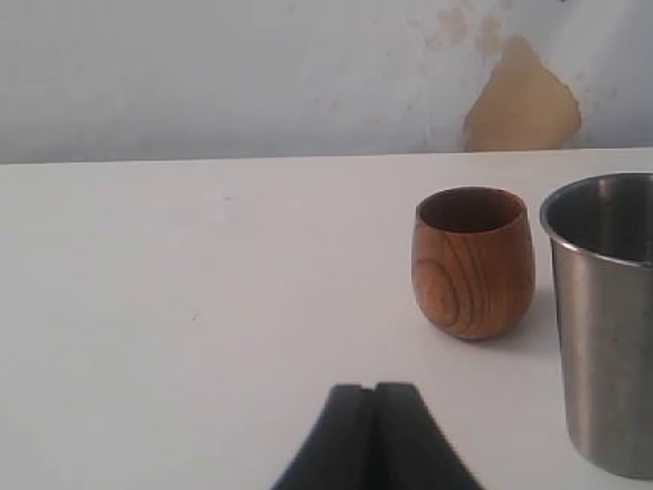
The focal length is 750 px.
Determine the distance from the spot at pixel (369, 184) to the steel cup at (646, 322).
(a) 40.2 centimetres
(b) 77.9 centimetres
a
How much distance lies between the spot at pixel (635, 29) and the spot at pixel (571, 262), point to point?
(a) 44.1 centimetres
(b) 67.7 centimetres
a
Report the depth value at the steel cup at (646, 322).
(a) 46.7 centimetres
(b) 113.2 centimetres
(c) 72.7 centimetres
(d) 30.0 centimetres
d
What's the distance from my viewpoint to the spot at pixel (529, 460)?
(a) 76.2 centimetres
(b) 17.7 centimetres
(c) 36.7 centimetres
c
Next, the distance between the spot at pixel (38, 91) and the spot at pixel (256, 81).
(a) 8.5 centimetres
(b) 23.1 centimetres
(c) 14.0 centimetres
b
